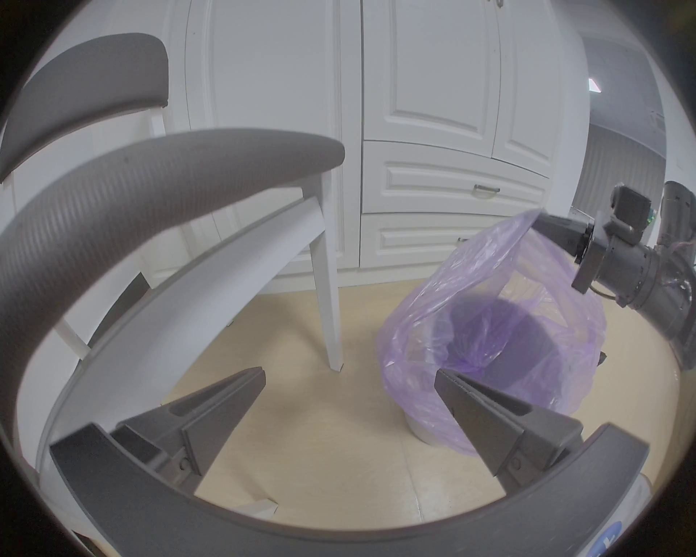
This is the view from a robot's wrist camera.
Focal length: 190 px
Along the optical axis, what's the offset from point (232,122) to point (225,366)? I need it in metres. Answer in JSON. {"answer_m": 0.117}
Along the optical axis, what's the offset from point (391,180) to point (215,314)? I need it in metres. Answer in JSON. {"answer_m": -0.348}
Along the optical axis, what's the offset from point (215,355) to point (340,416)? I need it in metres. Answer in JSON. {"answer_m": -0.096}
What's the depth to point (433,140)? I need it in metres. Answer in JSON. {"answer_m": 0.382}
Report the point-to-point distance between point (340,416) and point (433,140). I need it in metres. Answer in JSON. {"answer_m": 0.678}
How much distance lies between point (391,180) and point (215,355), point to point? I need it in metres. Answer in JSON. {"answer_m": 0.668}
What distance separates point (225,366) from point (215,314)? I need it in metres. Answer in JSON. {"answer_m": 0.462}
